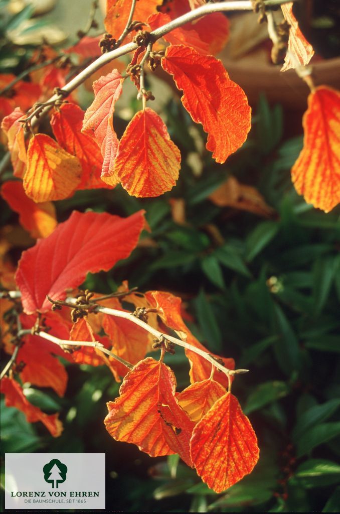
Input: Before the grasp: does the green leaf seen at (x=286, y=344) fit within a 4 centimeters grip aperture?
A: No B: Yes
Output: B: Yes
Input: Can you tell how far the hamamelis branch seen at (x=162, y=336) is from the camera?
A: 50 centimeters B: 25 centimeters
Output: A: 50 centimeters
Input: What is the true length of the red leaf seen at (x=75, y=255), not its size in pixels?
A: 1 centimeter B: 12 centimeters C: 3 centimeters D: 6 centimeters
Output: B: 12 centimeters
Input: how long is the thing, the hamamelis branch seen at (x=162, y=336)
A: 2 centimeters B: 13 centimeters C: 6 centimeters D: 3 centimeters
Output: B: 13 centimeters
